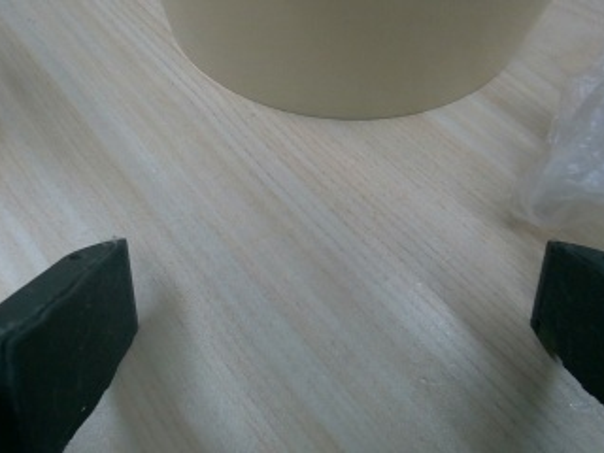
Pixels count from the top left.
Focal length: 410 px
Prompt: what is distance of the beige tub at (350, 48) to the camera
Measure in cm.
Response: 10.0 cm

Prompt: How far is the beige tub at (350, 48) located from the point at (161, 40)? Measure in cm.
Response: 7.6 cm

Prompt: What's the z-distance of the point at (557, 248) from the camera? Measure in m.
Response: 0.078 m

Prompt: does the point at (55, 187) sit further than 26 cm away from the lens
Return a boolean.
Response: False

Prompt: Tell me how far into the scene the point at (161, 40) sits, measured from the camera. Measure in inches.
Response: 5.6 in

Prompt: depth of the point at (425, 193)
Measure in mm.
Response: 113 mm

